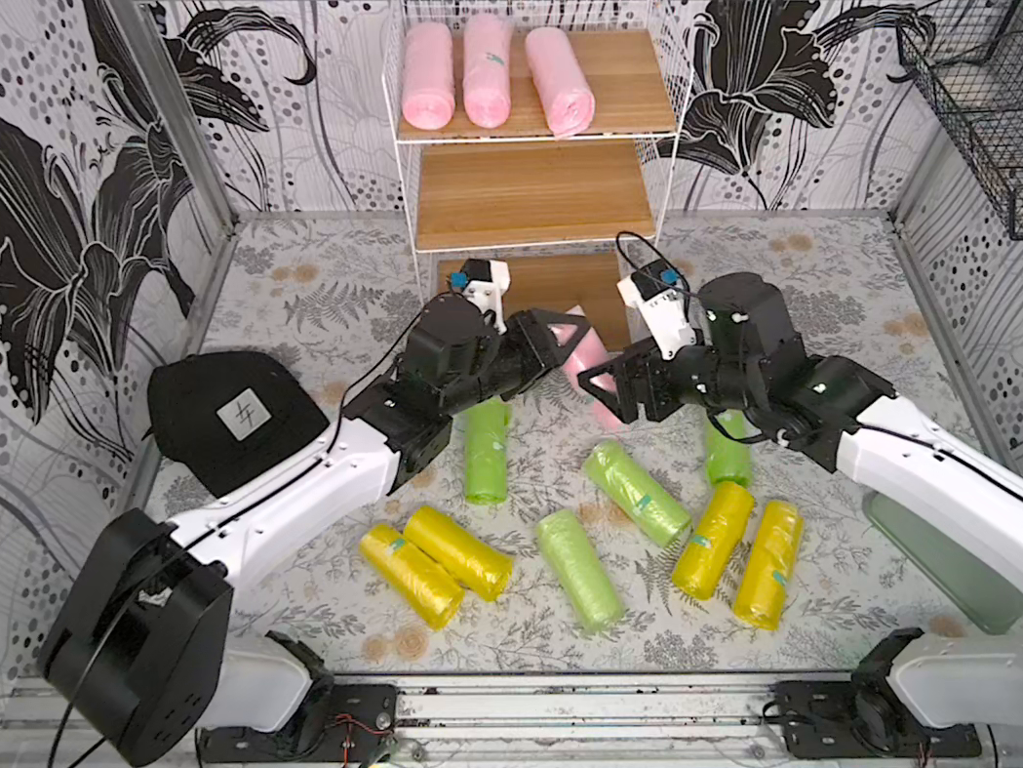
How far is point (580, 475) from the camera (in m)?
0.93
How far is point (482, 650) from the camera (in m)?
0.81
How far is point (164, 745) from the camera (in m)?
0.45
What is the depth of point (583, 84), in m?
0.72
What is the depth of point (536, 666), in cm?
79.0
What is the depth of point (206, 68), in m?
1.05
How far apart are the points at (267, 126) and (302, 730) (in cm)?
83.7
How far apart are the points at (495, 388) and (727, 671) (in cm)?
42.1
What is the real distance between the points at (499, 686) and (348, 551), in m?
0.24
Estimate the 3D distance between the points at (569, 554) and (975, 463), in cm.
47.7
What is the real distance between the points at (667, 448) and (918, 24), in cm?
69.2
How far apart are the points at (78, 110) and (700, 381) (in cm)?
79.8
